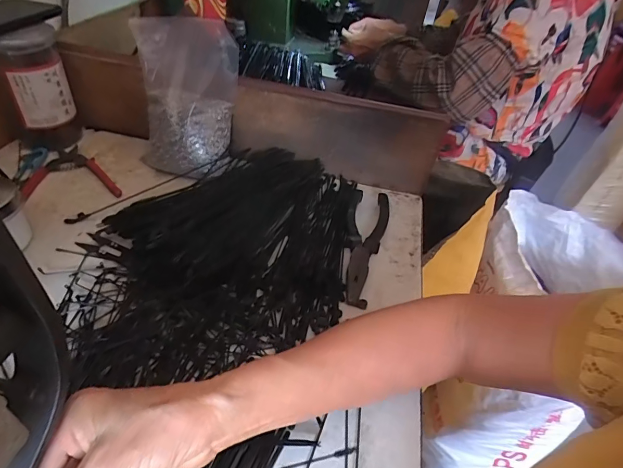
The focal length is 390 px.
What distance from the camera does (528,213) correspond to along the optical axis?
831mm

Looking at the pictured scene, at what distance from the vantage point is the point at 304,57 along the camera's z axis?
3.017 ft

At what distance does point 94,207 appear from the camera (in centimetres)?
48.3

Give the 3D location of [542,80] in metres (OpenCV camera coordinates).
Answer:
(0.419, -0.279, 0.717)

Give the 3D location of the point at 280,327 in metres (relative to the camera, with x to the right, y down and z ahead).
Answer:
(-0.030, 0.089, 0.378)

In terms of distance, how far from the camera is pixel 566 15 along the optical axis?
0.639 m

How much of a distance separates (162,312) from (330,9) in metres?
0.868

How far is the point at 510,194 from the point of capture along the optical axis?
32.44 inches

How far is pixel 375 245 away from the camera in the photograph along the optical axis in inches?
18.10

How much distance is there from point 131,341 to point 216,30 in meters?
0.387

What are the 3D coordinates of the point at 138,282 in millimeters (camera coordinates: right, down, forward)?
(-173, 49, 395)

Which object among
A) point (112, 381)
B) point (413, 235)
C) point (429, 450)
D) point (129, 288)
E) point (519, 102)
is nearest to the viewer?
point (112, 381)

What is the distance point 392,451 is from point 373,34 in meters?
0.857

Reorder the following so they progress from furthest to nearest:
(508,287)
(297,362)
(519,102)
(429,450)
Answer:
1. (429,450)
2. (519,102)
3. (508,287)
4. (297,362)

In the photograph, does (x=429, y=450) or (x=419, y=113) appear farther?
(x=429, y=450)

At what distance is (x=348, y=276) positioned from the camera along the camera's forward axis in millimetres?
424

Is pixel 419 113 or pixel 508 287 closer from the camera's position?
pixel 419 113

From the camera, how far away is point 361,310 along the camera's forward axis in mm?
403

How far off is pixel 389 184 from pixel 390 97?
373mm

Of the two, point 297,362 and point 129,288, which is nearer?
point 297,362

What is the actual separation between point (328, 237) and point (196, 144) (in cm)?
21.7

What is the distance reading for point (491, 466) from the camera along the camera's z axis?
825 millimetres

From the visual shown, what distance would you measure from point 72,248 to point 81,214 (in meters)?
0.054
